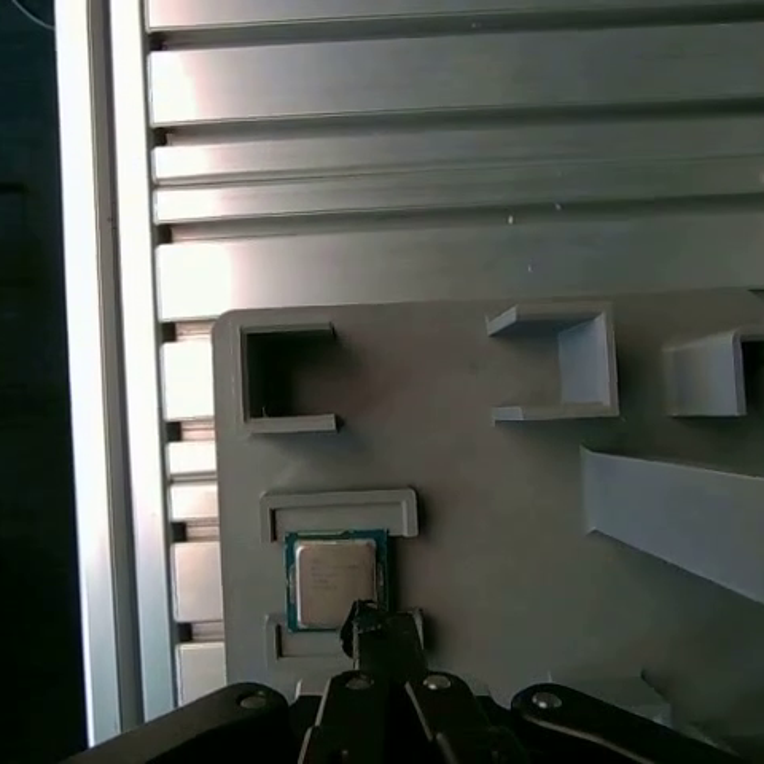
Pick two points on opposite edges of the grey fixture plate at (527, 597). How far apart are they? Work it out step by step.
Physical span ≈ 15.5 cm
Edges: (490, 302), (506, 698)
Apparent span = √((506 − 490)² + (698 − 302)²) = 396 px
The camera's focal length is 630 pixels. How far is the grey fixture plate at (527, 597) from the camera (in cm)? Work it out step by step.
Depth = focal length × physical span / apparent span = 630 × 15.5 / 396 = 24.7 cm
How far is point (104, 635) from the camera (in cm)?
24.9
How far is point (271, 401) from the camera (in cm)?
24.2
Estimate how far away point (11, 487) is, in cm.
110.8
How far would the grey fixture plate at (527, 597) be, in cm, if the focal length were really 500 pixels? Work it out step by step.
Depth = focal length × physical span / apparent span = 500 × 15.5 / 396 = 19.6 cm
